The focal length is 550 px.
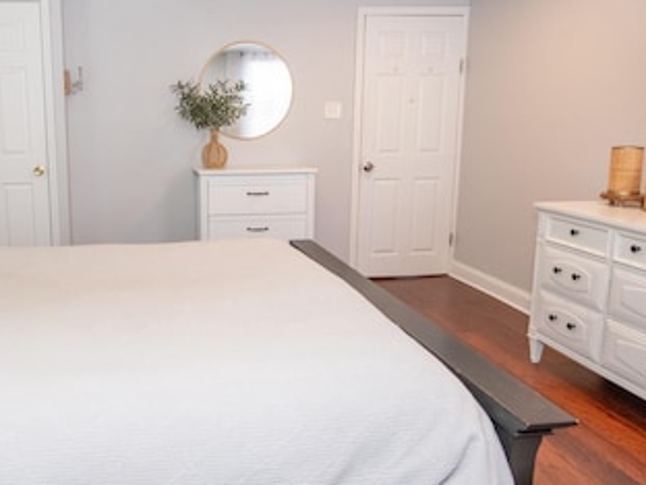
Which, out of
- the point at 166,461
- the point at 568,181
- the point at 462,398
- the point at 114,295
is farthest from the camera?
the point at 568,181

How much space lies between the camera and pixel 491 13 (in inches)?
167

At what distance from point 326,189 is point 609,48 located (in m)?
1.96

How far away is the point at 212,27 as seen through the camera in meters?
3.96

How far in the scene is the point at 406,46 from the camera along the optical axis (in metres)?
4.43

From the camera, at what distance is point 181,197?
4.12 meters

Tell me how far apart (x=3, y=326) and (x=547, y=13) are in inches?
144

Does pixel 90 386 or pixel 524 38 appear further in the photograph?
pixel 524 38

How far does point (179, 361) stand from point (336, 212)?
10.9 ft

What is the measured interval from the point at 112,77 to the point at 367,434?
337cm

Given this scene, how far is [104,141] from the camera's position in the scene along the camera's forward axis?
3835 millimetres

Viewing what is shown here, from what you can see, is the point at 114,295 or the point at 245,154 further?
the point at 245,154

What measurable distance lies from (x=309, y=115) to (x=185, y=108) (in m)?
0.98

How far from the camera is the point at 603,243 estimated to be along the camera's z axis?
2811mm

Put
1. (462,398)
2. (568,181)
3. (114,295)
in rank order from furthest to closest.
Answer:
(568,181) > (114,295) > (462,398)

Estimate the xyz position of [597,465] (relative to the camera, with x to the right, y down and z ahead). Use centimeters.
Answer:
(97, 82, 242)

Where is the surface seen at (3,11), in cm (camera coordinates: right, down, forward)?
(-212, -154, 321)

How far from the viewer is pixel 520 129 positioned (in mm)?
4054

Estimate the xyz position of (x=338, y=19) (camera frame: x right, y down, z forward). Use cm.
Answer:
(9, -170, 424)

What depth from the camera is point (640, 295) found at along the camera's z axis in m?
2.65

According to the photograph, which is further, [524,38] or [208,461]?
[524,38]

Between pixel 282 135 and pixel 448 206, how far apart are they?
4.81ft

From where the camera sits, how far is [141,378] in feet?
3.94
